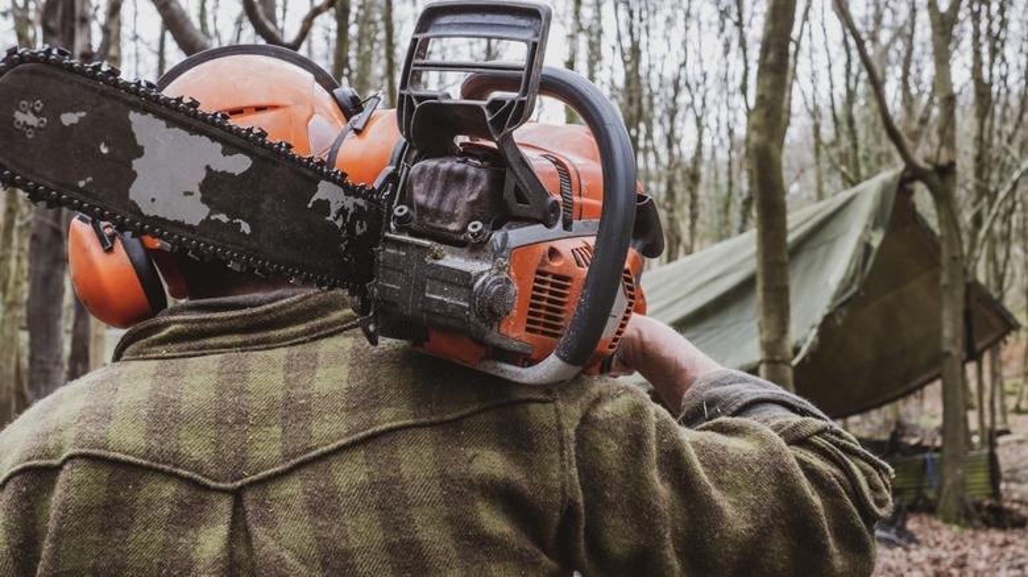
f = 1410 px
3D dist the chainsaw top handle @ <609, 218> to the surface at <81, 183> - 0.43 meters.
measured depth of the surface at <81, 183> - 1.15 meters.
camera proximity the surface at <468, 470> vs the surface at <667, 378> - The surface at <468, 470>.
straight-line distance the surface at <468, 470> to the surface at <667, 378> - 0.36 meters.
